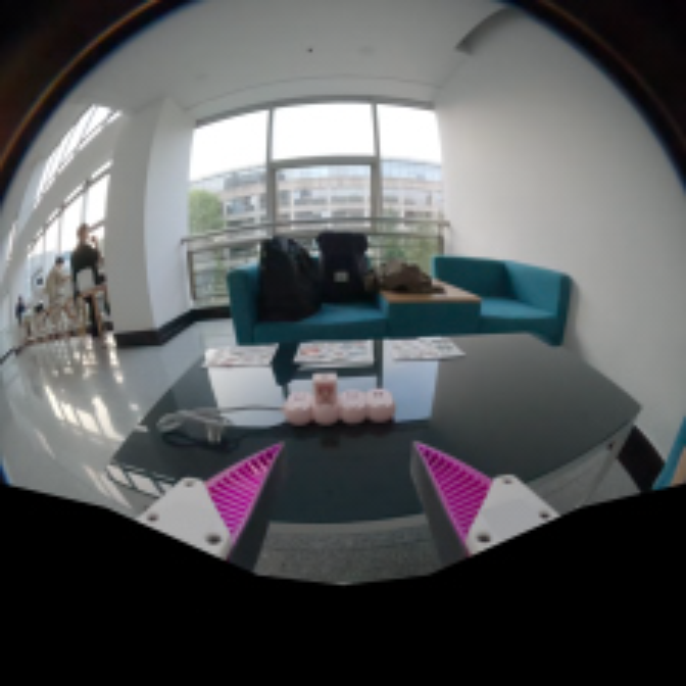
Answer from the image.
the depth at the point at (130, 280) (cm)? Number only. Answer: 204.7
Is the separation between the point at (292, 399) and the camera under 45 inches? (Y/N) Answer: Y
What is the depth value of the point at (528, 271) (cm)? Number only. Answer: 136.9
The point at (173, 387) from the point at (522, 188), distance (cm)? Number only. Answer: 218.2
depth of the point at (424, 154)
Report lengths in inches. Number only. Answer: 100.8
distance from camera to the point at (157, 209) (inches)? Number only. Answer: 80.5
